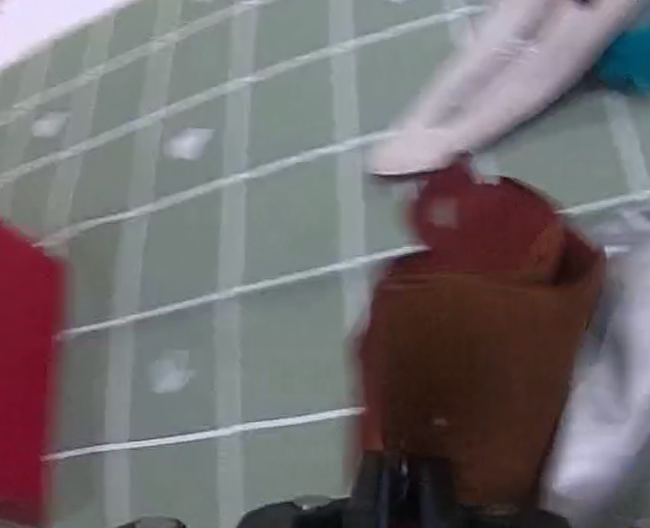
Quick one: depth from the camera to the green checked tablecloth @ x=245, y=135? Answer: 285 mm
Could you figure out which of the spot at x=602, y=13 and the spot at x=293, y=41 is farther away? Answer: The spot at x=293, y=41
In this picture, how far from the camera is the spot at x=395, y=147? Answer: 246 mm
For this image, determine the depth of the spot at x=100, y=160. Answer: 320 mm
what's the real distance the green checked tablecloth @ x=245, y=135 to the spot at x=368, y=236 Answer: 77 mm
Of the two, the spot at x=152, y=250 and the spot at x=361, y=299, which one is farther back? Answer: The spot at x=152, y=250
